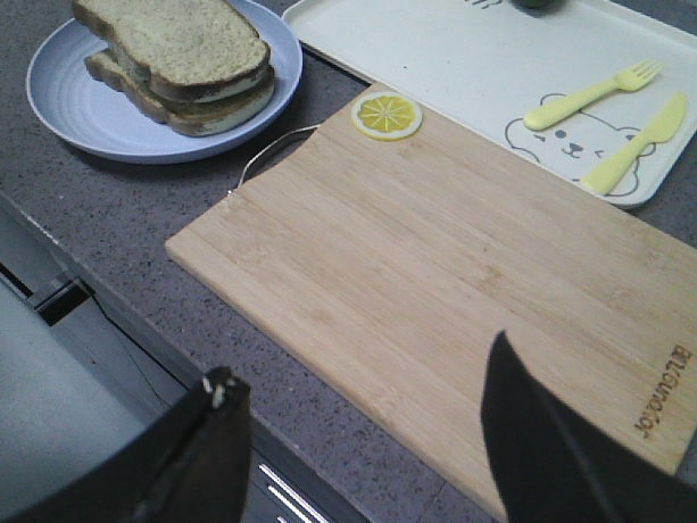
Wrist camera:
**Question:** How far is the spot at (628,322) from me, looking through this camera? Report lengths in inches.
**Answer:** 14.1 inches.

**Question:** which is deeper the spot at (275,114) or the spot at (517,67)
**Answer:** The spot at (517,67).

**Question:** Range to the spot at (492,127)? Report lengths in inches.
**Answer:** 18.9 inches.

